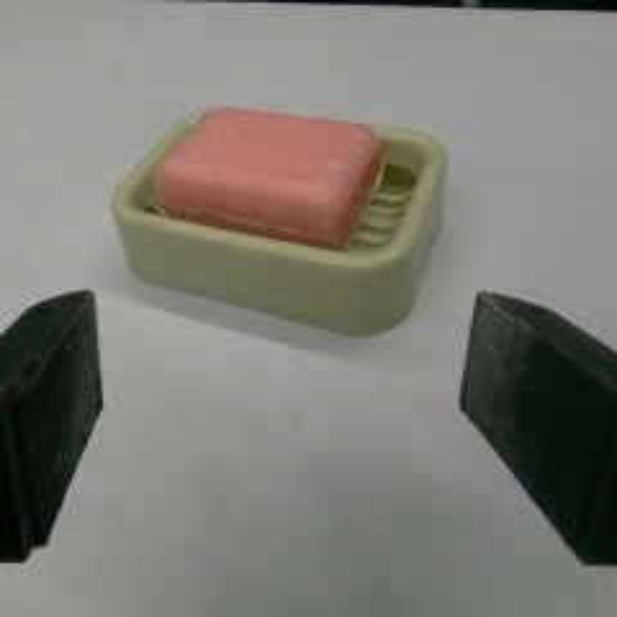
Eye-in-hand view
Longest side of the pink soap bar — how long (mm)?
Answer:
78 mm
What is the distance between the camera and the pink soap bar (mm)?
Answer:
201 mm
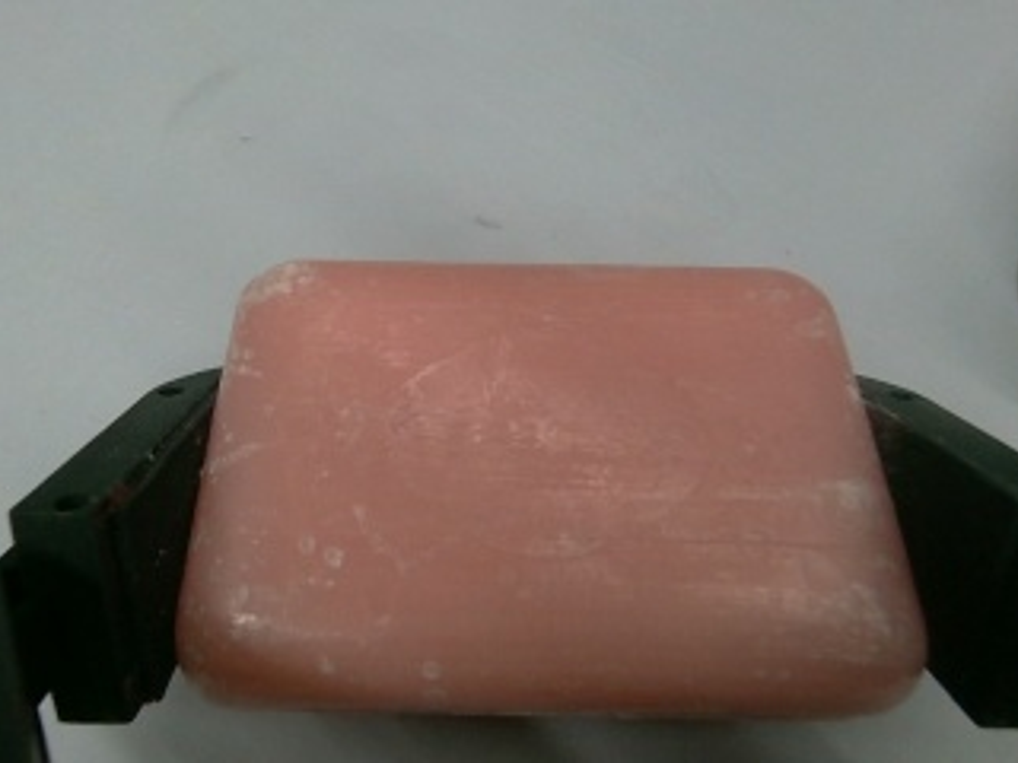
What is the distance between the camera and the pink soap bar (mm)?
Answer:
68 mm
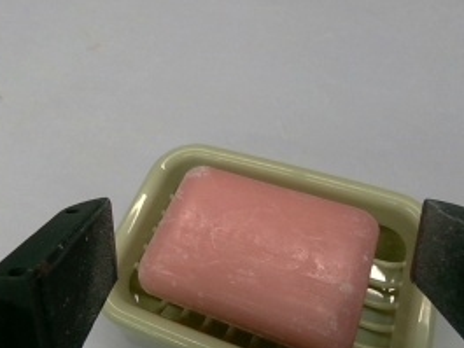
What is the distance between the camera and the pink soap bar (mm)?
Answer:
130 mm
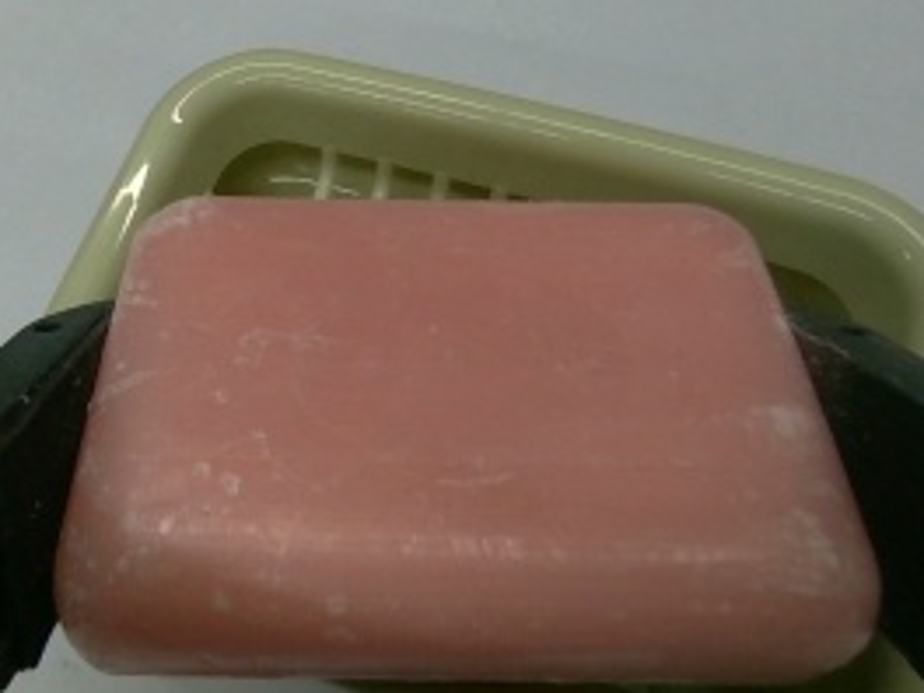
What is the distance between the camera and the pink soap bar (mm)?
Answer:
68 mm
